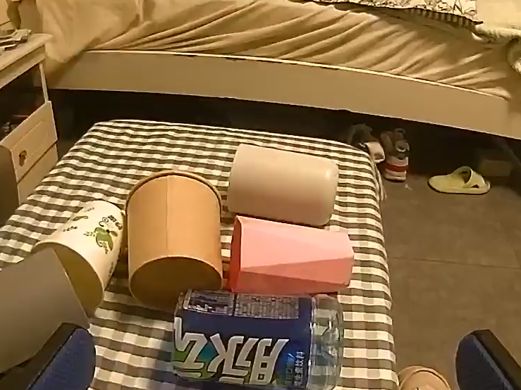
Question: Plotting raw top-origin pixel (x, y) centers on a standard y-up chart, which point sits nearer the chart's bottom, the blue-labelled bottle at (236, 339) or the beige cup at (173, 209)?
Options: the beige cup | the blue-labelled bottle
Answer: the beige cup

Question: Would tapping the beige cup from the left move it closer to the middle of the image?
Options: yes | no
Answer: yes

